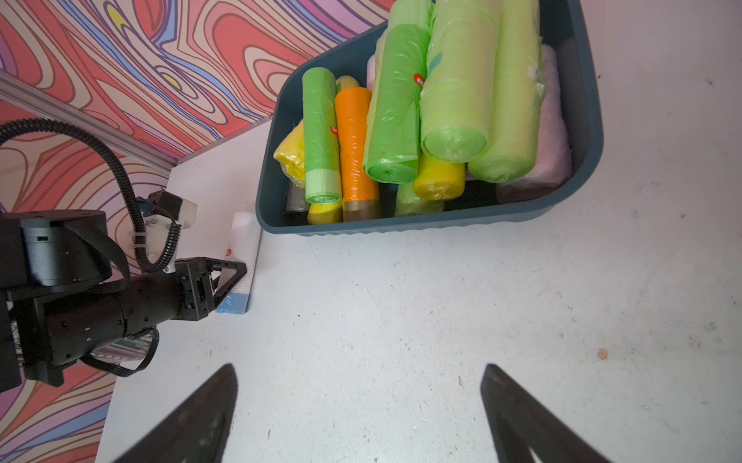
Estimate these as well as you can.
pointing line of jaws within 2 cm of the storage box at (x=402, y=224)
Write 1 for yes and 0 for no.
0
Determine whether the held roll at (x=242, y=256) is within 76 cm of the end-effector fingertips. Write 1 for yes and 0 for no.
1
how far do I still have to push forward to be even with the storage box at (x=402, y=224)
Reply in plain English.
Looking down the gripper's axis, the fingertips are behind the storage box at (x=402, y=224) by 15.2 cm.
